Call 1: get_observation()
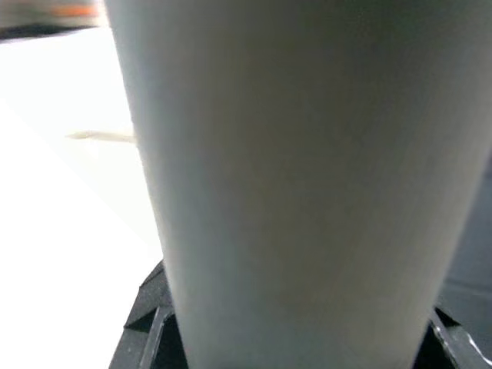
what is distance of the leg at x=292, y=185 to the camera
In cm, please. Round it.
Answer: About 4 cm.
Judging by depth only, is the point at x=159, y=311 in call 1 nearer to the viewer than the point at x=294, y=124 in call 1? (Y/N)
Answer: N.
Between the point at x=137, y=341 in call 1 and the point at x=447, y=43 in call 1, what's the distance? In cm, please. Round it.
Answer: About 7 cm.
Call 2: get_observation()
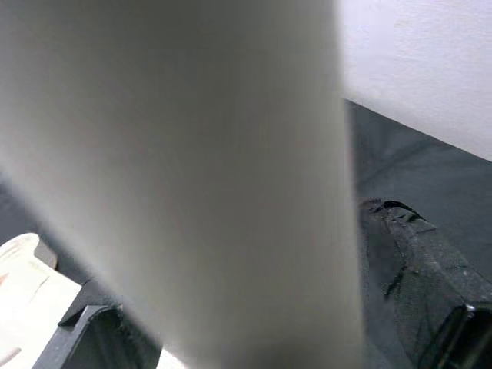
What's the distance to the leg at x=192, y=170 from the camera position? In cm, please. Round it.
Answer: About 5 cm.
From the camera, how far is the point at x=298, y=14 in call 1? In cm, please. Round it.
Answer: About 3 cm.
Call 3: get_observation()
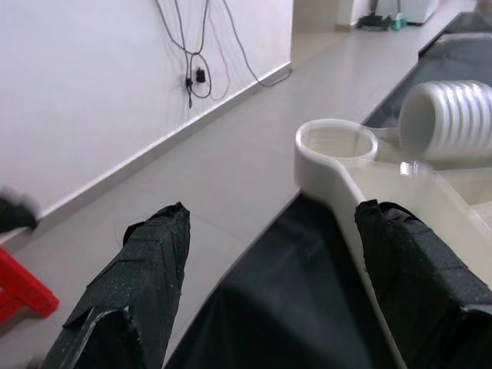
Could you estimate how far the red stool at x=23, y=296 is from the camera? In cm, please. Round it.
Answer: About 80 cm.
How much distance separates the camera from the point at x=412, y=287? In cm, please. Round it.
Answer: About 7 cm.
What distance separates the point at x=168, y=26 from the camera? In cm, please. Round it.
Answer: About 115 cm.
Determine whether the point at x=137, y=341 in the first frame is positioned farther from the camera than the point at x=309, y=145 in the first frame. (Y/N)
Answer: Y.
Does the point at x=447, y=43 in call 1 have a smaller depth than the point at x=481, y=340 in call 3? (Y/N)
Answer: Y.
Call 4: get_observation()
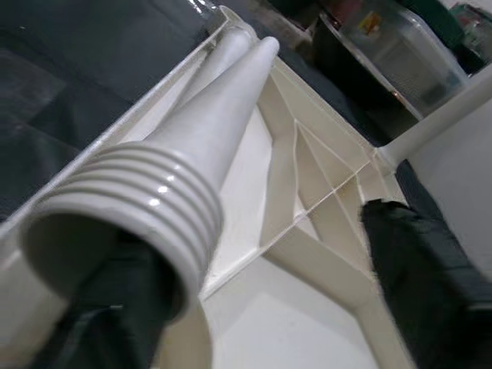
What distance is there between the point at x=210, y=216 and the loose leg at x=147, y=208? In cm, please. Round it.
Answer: About 2 cm.
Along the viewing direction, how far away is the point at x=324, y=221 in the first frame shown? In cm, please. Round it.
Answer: About 4 cm.
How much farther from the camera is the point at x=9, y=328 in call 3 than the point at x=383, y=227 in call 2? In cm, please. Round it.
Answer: 77 cm.
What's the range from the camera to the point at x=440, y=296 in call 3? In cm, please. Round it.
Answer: About 6 cm.
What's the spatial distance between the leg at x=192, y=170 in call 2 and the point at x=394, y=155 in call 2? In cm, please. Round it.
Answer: About 32 cm.
